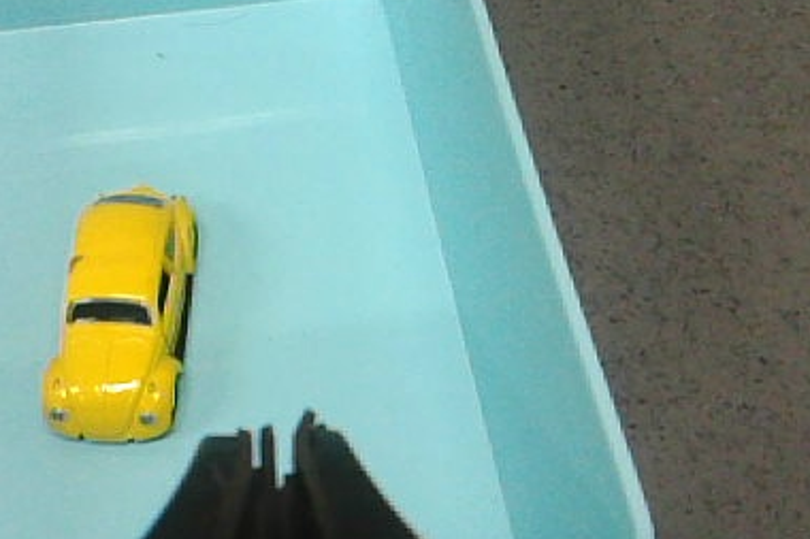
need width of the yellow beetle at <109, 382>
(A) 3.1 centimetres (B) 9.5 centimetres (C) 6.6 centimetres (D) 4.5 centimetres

D

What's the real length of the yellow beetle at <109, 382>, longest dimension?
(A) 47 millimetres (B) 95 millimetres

B

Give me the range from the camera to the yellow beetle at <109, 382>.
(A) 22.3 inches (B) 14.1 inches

B

